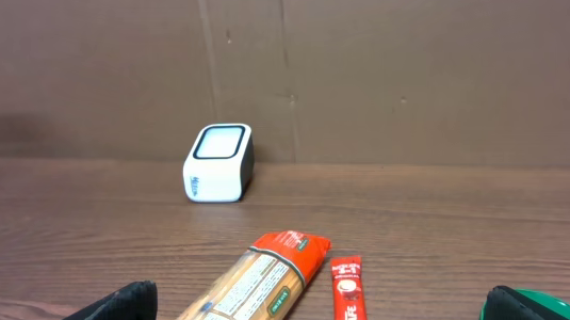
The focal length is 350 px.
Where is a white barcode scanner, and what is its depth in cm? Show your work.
Location: (221, 159)
Edge pixels: (184, 163), (254, 163)
Size in the image = 254 - 184 = 70 px
True size: about 10.7 cm
Distance from the camera = focal length * true size / size in the image = 350 * 10.7 / 70 = 53.5 cm
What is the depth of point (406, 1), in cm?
51.4
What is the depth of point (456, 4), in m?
0.503
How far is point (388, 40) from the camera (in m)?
0.541
